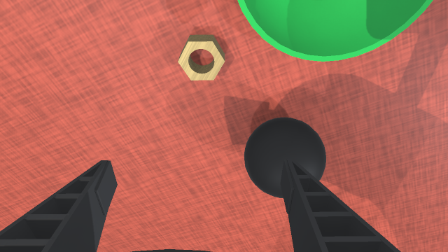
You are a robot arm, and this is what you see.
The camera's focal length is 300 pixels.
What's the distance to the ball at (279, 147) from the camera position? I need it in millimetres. Approx. 189 mm
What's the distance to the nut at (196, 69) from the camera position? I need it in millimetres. Approx. 199 mm
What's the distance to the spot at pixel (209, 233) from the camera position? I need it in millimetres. Approx. 307 mm
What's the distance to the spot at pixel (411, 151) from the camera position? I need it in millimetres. Approx. 249 mm
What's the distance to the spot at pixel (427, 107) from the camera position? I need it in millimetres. Approx. 225 mm
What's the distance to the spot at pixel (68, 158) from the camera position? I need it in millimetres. Approx. 251 mm
